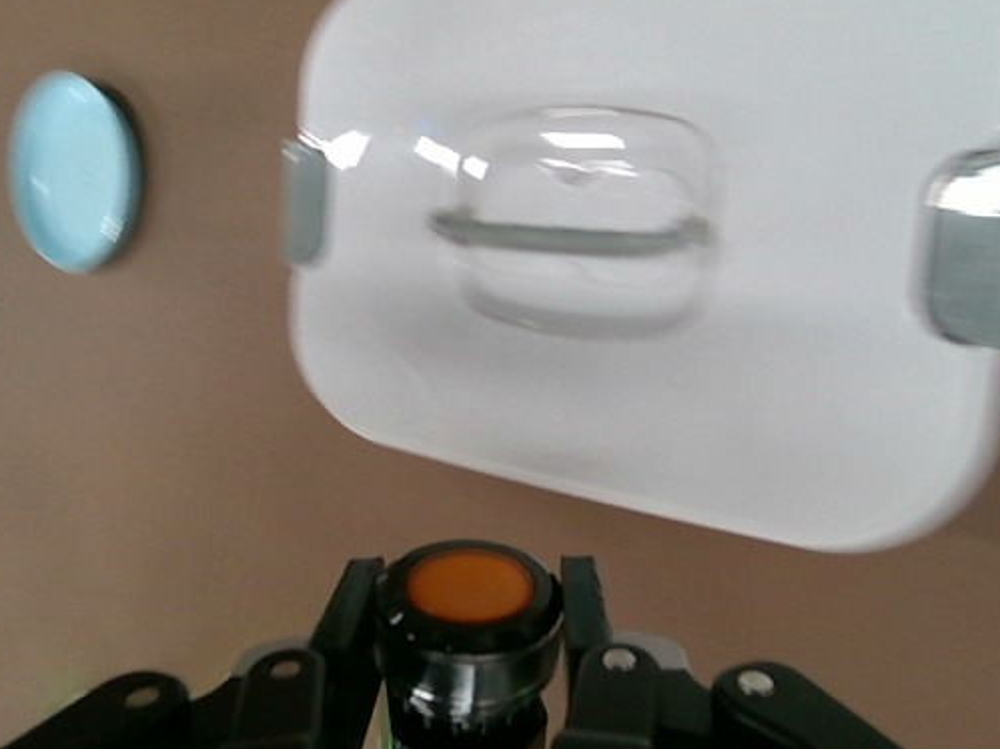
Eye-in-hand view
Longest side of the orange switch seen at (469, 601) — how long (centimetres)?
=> 2.4 centimetres, roughly.
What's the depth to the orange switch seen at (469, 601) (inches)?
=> That's 5.6 inches.
